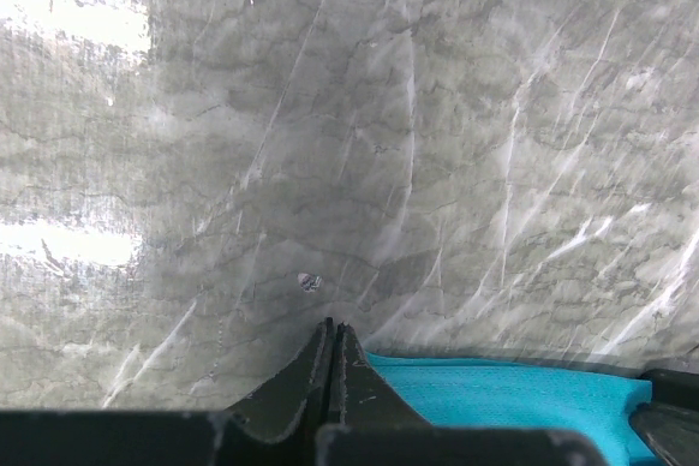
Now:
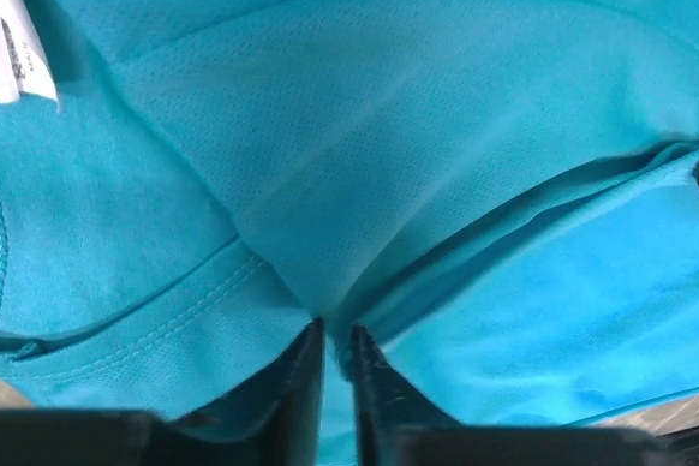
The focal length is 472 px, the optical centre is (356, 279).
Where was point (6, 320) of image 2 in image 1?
out of view
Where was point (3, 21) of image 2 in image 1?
out of view
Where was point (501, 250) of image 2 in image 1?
out of view
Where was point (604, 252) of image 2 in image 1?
out of view
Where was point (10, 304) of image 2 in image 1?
out of view
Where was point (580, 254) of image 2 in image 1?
out of view
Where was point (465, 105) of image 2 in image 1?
out of view
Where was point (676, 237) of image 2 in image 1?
out of view
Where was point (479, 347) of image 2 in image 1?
out of view
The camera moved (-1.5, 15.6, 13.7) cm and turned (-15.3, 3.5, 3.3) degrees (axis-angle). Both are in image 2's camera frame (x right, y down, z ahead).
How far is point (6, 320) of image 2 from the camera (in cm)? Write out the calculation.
Same point in image 1: out of view, so can't triangulate
Estimated depth ≈ 12.9 cm
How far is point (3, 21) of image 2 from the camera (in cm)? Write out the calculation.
Same point in image 1: out of view, so can't triangulate
Estimated depth ≈ 8.8 cm
